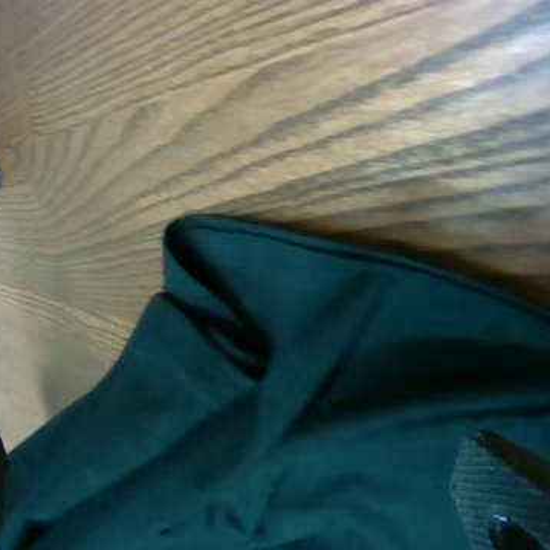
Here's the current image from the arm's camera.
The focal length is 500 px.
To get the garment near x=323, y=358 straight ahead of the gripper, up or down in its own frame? Down
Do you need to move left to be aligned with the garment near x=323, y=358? Nope
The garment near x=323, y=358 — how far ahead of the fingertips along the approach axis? 8.6cm
